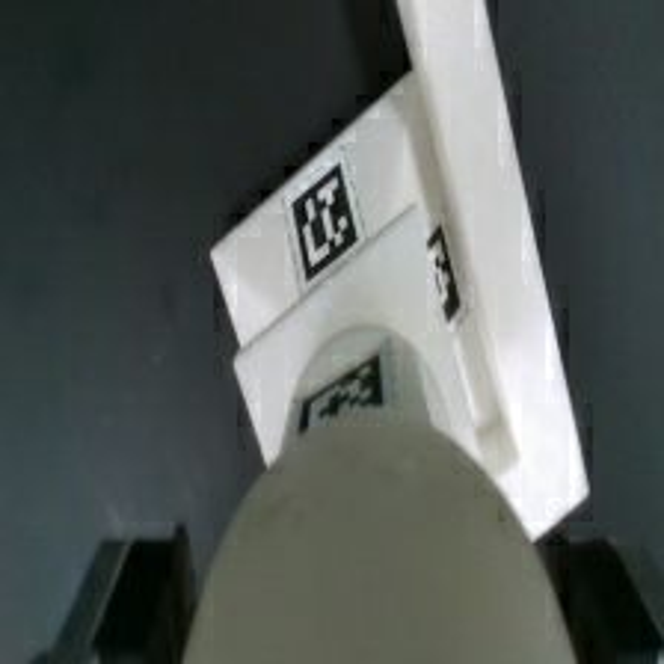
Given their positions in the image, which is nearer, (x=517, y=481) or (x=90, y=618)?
(x=90, y=618)

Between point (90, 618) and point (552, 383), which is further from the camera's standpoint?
point (552, 383)

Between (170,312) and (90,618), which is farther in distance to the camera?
(170,312)

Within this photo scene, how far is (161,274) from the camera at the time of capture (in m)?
0.189

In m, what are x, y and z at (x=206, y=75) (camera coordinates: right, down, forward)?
(-0.049, -0.053, 0.178)

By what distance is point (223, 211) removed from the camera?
0.185m

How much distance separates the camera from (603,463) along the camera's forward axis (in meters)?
0.201

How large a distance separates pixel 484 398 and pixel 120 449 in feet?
0.501

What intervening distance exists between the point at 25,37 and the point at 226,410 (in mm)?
110

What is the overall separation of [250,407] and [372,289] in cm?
3.9

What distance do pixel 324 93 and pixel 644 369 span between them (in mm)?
146

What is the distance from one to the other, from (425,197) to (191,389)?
106mm

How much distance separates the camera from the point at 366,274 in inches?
4.93

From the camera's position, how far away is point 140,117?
0.180 meters

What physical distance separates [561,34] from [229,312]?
0.455ft

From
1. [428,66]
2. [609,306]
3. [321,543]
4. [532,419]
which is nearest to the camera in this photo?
[321,543]

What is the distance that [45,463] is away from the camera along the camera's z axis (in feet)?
0.664

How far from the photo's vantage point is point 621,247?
0.614 feet

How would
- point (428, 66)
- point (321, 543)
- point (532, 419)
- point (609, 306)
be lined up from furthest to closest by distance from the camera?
point (609, 306)
point (532, 419)
point (428, 66)
point (321, 543)

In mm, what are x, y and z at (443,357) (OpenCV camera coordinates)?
(29, 5, 129)

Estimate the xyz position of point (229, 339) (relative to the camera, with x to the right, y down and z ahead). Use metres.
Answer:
(-0.044, 0.003, 0.194)

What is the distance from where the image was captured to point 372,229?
16.2 cm

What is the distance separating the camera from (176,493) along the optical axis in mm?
205
